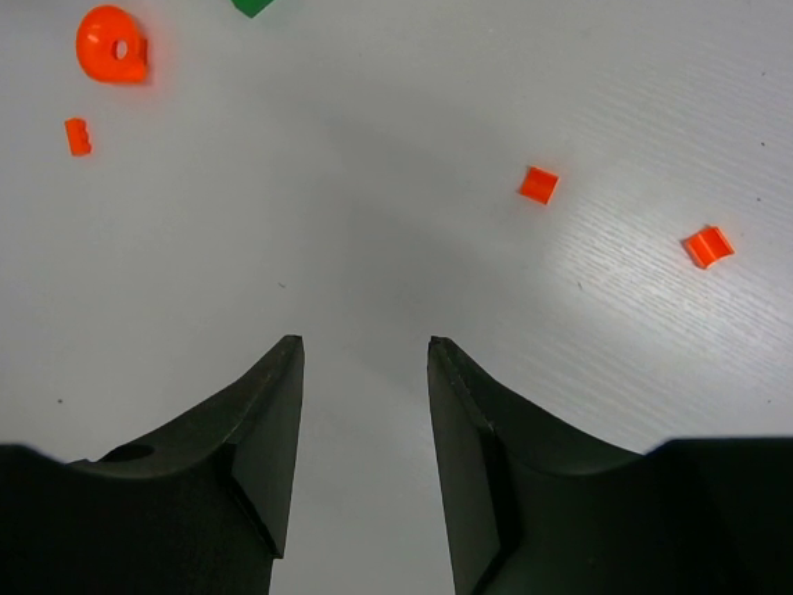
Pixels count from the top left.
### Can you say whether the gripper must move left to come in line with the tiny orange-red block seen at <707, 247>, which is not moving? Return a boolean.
False

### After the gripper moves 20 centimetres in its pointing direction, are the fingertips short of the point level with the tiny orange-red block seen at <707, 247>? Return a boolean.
False

